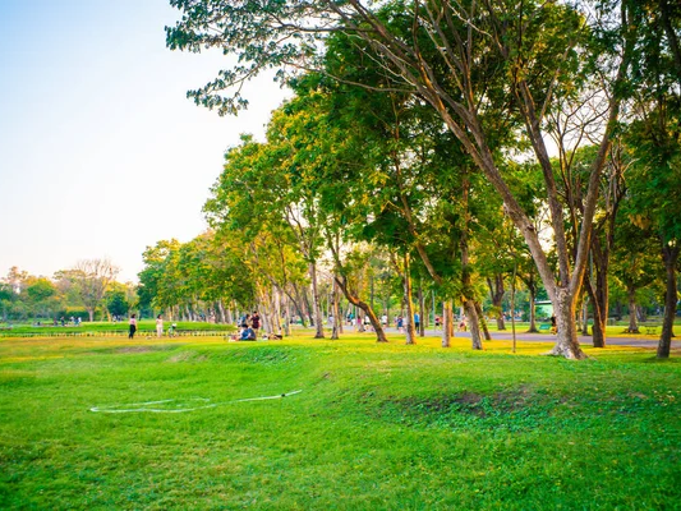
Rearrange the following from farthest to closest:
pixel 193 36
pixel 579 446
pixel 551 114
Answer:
pixel 551 114 > pixel 193 36 > pixel 579 446

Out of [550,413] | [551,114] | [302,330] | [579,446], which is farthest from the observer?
[302,330]

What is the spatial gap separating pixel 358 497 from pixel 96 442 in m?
4.86

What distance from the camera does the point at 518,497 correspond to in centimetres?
577

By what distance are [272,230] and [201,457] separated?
91.2ft

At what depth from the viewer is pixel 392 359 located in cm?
1553

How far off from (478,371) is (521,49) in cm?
919

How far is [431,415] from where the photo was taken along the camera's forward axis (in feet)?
30.0

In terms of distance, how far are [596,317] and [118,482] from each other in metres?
23.6

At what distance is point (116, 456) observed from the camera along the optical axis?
8035 mm

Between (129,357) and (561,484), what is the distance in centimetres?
2192

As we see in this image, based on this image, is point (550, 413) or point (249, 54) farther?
point (249, 54)

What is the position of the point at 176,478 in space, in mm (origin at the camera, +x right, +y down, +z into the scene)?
(-2100, 2863, 7080)

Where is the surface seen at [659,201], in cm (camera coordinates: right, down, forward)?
(854, -145, 1463)

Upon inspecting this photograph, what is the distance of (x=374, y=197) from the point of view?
1983 cm

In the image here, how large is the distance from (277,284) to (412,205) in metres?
20.0

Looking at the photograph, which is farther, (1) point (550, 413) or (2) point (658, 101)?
(2) point (658, 101)

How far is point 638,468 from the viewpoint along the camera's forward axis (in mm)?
5818

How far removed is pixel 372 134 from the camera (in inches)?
830

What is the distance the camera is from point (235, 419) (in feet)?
34.2

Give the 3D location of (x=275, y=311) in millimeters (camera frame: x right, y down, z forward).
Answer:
(-4706, 4013, 39759)

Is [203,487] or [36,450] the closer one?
[203,487]

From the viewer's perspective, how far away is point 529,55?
16.6 metres
